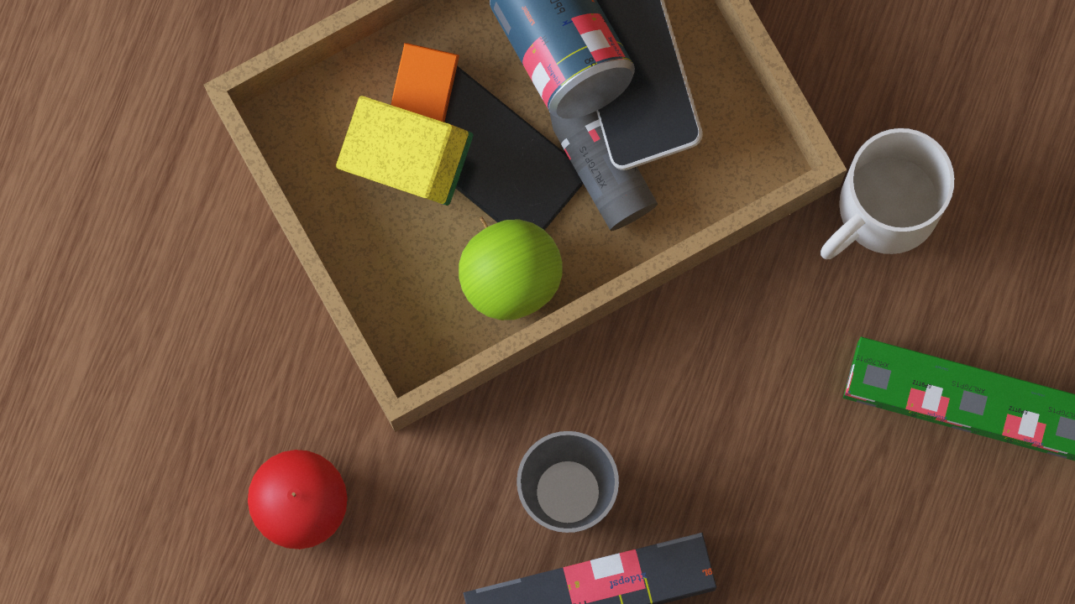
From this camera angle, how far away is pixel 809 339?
3.052 metres

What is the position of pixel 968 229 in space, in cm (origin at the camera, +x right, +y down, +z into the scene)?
(33.9, -5.7, 306.3)

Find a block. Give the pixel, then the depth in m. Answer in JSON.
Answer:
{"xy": [425, 80], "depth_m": 3.037}

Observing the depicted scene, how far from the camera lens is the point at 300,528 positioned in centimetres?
297.1

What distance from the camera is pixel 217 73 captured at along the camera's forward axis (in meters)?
3.086

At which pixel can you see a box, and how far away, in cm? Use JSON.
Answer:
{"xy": [614, 578], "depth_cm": 298.8}

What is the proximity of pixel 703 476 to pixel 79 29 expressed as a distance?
1.995 ft

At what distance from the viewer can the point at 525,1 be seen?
2.990 m

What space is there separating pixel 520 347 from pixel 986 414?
0.364 metres

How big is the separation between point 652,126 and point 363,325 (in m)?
0.276

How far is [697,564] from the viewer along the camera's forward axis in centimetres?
298.9

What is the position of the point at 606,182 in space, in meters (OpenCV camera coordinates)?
(0.054, -0.093, 3.025)

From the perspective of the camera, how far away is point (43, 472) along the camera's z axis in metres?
3.042

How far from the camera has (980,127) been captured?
10.088 ft

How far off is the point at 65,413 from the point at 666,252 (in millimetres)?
489

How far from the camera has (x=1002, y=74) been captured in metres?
3.081
